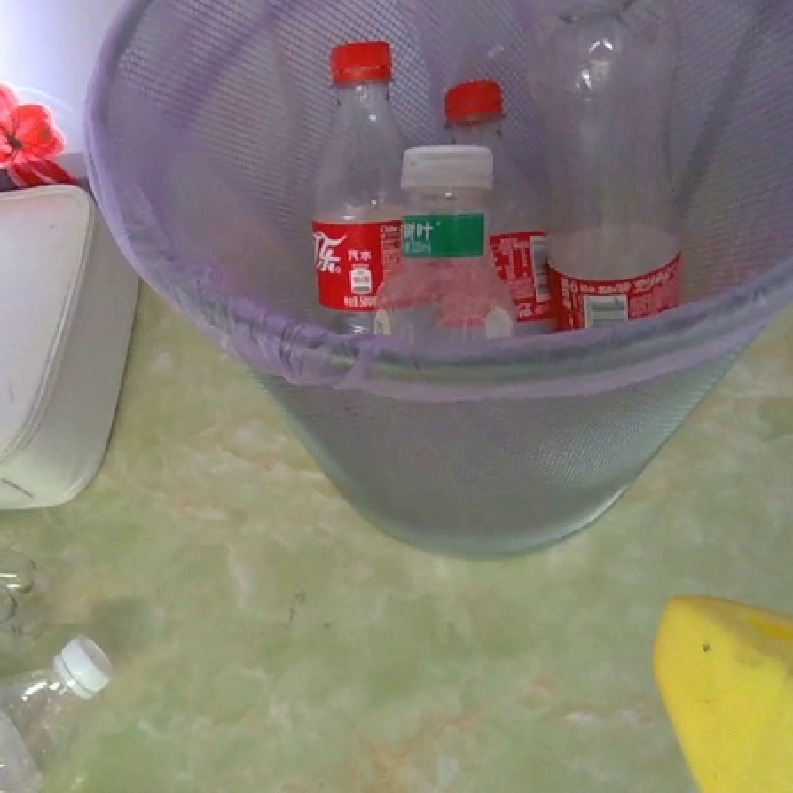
To avoid crossing, the arm entering from the image's left edge should take which object, the white bottle near (x=20, y=717) or the white cap near (x=442, y=167)?
=> the white bottle
Listing them left to right as the camera sees them, which should I name first, the white cap near (x=442, y=167) or the white bottle near (x=20, y=717)?
=> the white bottle
